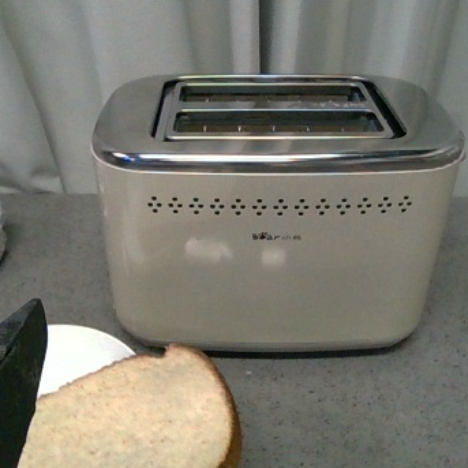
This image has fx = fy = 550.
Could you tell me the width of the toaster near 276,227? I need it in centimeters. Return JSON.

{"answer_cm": 23.3}

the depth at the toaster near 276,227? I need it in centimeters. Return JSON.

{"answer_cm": 35.8}

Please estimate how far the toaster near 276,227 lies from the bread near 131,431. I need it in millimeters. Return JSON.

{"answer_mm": 152}

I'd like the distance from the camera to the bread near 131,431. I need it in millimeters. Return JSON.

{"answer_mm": 287}

